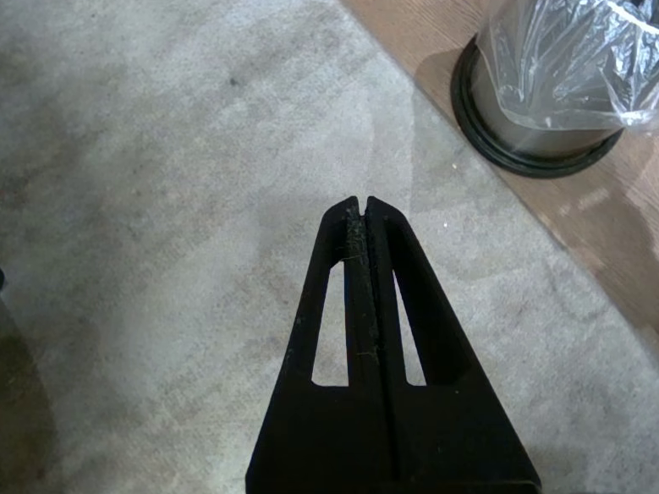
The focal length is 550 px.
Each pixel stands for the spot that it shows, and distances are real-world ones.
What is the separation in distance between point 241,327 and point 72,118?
0.371m

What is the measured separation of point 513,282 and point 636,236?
0.582ft

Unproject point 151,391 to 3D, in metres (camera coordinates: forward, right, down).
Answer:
(0.672, -0.220, 0.179)

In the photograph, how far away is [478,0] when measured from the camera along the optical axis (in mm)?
787

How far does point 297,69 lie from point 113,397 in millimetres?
493

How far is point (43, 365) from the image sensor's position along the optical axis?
2.216 ft

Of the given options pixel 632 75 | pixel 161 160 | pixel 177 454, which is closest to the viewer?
pixel 632 75

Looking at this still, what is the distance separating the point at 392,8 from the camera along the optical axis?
786mm

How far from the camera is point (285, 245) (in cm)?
71.2

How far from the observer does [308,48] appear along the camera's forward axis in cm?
76.8

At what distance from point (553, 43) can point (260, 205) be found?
0.401 meters

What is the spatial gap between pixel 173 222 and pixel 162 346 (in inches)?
6.31

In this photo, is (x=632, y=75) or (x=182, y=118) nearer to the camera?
(x=632, y=75)

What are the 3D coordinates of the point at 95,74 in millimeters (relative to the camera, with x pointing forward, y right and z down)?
(753, -326, -239)

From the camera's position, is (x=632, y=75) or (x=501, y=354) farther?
(x=501, y=354)

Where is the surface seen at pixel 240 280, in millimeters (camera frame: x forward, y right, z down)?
(701, -114, 44)

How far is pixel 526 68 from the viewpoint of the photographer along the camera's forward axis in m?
0.482

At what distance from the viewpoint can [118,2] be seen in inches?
30.50

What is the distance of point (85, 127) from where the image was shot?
0.737 metres

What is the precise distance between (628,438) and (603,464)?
0.046m

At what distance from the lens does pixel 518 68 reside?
0.494m

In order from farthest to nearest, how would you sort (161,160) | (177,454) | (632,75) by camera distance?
(161,160) → (177,454) → (632,75)
